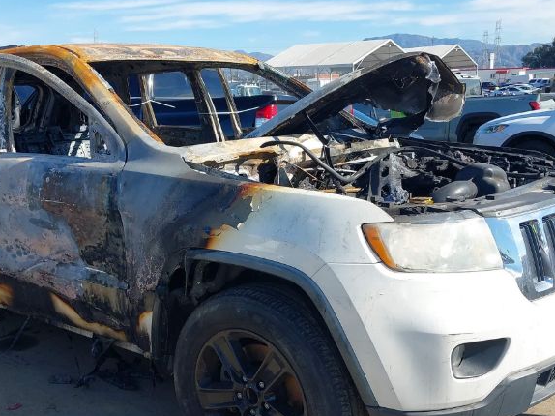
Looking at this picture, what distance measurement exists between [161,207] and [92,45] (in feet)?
4.70

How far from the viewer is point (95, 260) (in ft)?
10.5

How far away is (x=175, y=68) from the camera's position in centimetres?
460

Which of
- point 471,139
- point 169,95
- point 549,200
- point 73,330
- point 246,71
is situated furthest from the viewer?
point 471,139

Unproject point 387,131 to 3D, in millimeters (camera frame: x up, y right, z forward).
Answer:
(499, 713, 4373)

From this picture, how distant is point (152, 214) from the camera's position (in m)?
2.93

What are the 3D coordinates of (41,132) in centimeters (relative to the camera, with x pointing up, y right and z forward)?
(55, -171, 470)

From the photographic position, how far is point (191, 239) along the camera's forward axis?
2.79 meters

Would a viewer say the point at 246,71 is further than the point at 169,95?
No

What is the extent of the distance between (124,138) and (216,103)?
2690 millimetres

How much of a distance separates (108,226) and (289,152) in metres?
1.02

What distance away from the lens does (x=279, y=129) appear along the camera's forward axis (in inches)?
145

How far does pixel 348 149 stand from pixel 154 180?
53.7 inches

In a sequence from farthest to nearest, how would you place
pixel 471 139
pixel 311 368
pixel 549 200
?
pixel 471 139
pixel 549 200
pixel 311 368

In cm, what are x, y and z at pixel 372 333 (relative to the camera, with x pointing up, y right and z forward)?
(-44, 33, 231)

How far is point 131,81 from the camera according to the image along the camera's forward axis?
476cm

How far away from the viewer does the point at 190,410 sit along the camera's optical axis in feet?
9.46

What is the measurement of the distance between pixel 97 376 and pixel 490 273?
8.08 feet

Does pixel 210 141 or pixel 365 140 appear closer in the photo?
pixel 365 140

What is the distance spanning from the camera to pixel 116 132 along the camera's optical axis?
3.16 meters

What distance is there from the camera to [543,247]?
2707 mm

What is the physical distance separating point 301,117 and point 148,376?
175cm

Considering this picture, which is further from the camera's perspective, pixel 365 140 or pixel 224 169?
pixel 365 140
